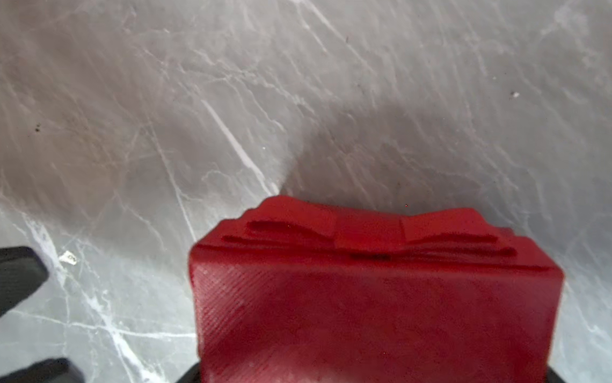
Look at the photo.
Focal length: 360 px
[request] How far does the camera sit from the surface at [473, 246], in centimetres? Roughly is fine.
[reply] Looks like 8 centimetres.
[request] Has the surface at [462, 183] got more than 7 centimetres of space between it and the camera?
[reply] yes
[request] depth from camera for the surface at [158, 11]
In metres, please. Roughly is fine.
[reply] About 0.13 metres from the camera.
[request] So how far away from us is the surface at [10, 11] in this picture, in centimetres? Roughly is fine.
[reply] Its depth is about 15 centimetres.
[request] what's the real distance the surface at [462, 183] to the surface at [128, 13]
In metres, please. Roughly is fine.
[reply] I get 0.12 metres.
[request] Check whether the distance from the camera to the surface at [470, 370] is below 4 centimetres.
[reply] no
